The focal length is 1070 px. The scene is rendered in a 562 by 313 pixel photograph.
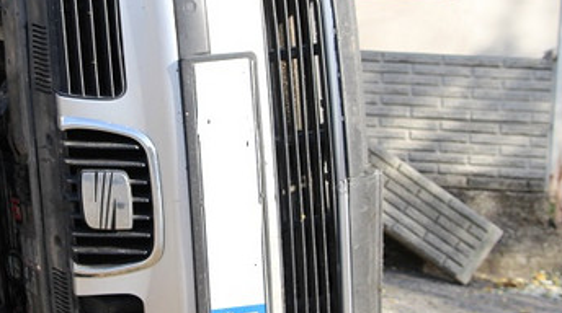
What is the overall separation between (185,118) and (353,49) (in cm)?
60

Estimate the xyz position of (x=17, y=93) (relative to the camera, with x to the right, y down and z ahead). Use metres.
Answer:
(-0.75, -0.18, 3.02)

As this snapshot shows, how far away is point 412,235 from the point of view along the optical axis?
6.71 m

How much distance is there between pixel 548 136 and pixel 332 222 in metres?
4.18

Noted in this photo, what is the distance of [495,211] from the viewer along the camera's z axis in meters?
7.00

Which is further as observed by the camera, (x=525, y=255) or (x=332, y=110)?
(x=525, y=255)

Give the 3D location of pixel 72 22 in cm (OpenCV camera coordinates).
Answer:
(-56, -36, 287)

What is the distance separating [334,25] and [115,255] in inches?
35.7

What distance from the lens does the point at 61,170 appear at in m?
2.89

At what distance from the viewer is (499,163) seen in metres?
6.97

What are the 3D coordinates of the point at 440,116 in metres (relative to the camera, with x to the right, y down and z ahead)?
(1.03, -0.26, 6.96)

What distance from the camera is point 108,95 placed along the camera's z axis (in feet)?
9.32

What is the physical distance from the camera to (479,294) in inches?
257

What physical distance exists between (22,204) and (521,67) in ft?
14.5

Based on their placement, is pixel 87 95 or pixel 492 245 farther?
pixel 492 245

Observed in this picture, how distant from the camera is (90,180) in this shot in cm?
283

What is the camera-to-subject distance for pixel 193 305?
9.33 feet

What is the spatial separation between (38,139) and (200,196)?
489 millimetres

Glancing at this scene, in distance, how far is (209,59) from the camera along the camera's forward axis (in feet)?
9.28

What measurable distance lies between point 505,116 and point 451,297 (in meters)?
1.31

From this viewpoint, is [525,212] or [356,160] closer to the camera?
[356,160]
